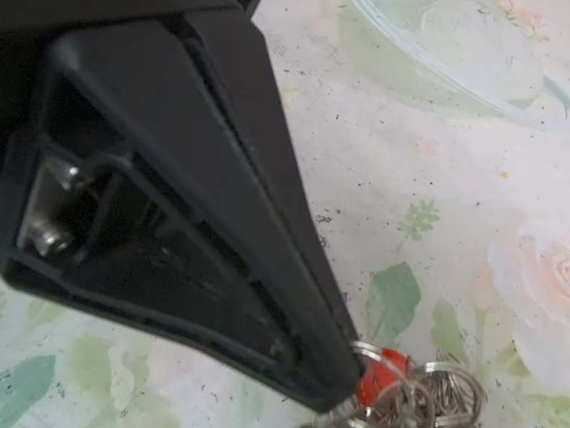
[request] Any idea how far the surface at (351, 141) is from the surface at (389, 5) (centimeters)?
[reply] About 18.2 cm.
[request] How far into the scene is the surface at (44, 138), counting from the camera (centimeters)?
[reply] About 9.8 cm.
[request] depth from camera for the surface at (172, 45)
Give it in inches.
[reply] About 3.9 in.
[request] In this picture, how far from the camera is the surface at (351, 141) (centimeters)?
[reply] About 35.2 cm.
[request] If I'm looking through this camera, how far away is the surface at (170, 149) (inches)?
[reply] About 3.7 in.
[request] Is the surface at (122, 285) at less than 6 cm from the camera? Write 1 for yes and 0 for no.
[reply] 0
